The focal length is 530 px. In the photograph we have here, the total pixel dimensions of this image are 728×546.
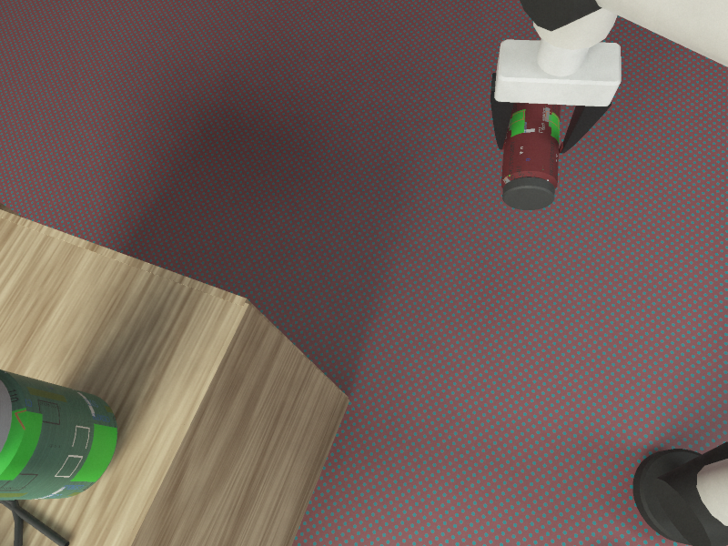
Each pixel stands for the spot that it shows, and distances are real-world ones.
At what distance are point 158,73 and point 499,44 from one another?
0.71 m

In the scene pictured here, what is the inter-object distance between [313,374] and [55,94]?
96.9cm

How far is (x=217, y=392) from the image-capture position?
1.265 ft

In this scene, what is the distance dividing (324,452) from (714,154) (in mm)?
802

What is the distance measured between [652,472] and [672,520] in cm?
6.8

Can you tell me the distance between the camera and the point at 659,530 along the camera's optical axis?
2.205ft

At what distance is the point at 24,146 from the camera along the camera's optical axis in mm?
1105

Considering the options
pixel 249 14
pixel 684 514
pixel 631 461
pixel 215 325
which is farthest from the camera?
pixel 249 14

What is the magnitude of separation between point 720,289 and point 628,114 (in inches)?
13.53

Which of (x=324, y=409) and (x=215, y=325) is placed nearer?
(x=215, y=325)

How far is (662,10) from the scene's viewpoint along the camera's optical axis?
1.052 ft

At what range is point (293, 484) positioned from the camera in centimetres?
65.9

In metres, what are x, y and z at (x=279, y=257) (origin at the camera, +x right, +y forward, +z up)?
(-0.147, 0.925, 0.028)

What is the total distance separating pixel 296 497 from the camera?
2.264 feet

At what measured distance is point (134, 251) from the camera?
971 millimetres

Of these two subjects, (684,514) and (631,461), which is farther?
(631,461)

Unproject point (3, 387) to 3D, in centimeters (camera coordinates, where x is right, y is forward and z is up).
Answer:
(-19.1, 28.0, -6.1)

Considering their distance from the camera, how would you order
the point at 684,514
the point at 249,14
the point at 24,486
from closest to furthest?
the point at 24,486
the point at 684,514
the point at 249,14

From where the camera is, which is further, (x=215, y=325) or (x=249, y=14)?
(x=249, y=14)

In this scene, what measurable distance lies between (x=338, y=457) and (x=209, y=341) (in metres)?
0.47

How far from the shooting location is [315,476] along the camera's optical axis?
2.477 ft

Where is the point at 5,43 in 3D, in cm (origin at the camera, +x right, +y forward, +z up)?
(-83.8, 123.6, 53.8)

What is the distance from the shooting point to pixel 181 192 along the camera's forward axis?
1.01 metres
